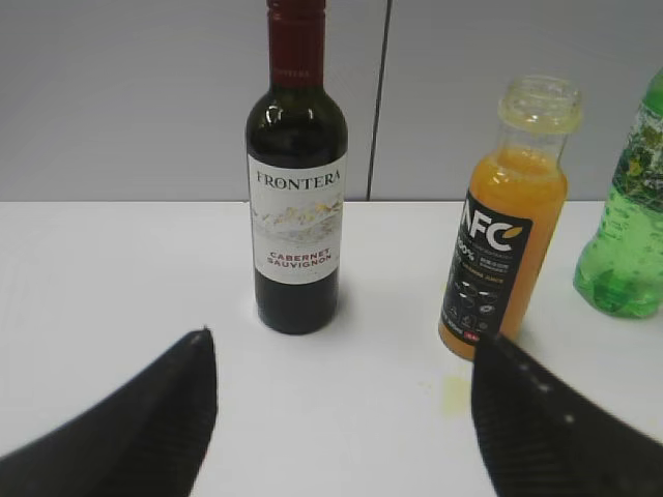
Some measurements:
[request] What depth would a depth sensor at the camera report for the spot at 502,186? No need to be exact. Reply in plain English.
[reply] Approximately 298mm.
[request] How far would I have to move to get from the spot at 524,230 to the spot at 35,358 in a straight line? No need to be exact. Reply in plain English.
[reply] I'd say 334mm.
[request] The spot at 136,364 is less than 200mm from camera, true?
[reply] No
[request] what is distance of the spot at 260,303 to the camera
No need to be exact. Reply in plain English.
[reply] Estimated at 378mm.
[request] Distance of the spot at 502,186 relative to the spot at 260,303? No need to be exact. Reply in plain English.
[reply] Somewhere around 191mm.
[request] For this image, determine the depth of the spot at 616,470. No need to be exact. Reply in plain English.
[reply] That's 66mm.
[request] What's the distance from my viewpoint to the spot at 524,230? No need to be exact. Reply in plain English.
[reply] 301mm or so.
